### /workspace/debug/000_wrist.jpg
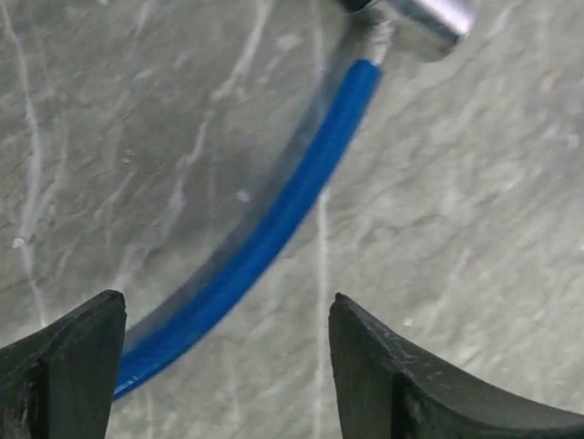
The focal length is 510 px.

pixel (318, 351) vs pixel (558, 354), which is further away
Pixel (558, 354).
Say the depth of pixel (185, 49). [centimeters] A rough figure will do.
~16 centimetres.
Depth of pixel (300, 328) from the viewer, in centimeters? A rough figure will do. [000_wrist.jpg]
~21 centimetres.
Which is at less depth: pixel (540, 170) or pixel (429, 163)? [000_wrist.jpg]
Pixel (429, 163).
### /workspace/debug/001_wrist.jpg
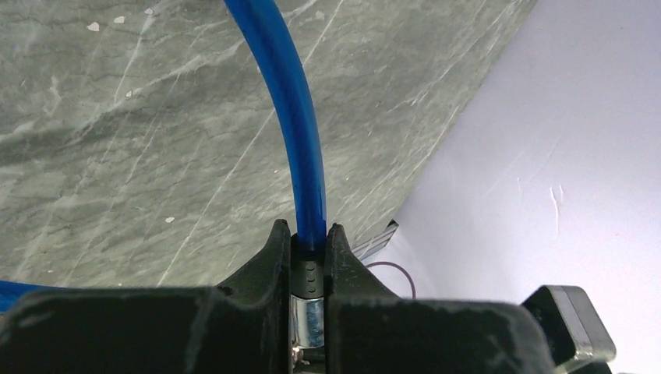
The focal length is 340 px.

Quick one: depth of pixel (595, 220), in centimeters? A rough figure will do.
~52 centimetres.
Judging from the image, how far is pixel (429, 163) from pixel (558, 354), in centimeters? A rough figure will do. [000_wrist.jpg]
~17 centimetres.
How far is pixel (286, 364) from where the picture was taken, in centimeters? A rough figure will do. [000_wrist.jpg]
~21 centimetres.
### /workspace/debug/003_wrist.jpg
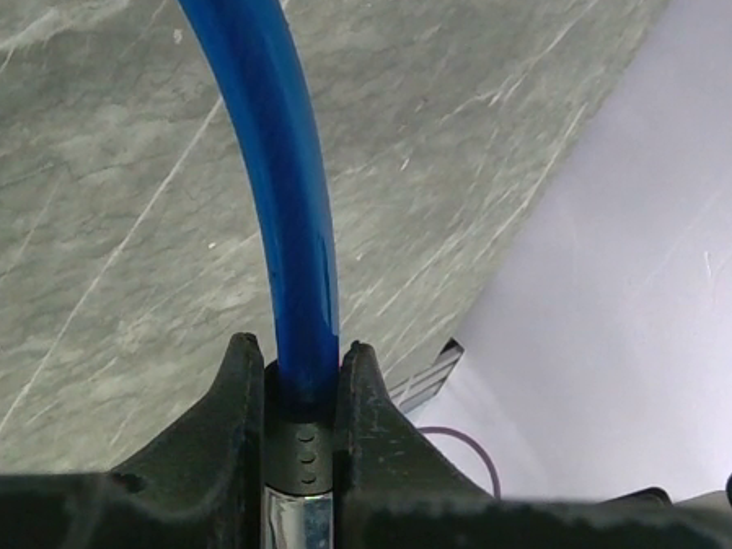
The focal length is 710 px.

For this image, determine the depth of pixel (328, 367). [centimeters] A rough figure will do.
~12 centimetres.
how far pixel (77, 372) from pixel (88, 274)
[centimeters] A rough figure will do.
~6 centimetres.
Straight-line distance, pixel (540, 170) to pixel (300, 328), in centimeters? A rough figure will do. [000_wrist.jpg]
~15 centimetres.
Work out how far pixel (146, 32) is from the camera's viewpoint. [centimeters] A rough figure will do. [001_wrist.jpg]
~16 centimetres.
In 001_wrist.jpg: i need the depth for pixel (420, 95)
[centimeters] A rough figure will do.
~41 centimetres.
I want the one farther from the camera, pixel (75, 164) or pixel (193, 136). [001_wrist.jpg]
Pixel (193, 136).
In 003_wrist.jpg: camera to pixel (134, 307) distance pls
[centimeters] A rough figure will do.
~29 centimetres.
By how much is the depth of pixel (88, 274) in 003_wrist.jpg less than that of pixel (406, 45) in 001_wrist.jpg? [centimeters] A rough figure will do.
6 centimetres.
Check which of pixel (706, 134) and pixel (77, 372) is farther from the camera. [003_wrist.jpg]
Pixel (706, 134).
